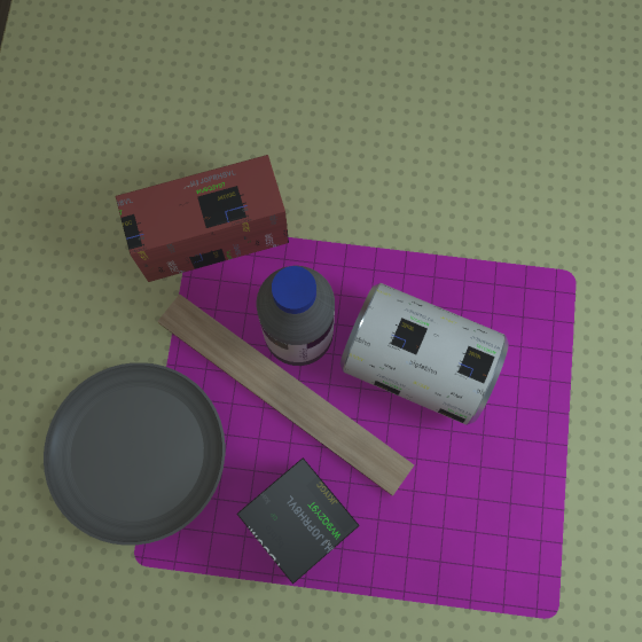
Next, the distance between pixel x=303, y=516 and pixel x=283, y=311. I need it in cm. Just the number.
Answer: 15
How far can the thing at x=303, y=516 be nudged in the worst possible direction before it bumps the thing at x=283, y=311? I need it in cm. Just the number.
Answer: 8
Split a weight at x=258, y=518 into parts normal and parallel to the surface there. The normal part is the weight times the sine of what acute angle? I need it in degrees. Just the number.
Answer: 90
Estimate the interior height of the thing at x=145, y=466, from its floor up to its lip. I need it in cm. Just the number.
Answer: 1
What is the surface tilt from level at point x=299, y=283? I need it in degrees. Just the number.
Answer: 0
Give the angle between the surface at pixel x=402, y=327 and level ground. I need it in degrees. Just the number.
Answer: 5
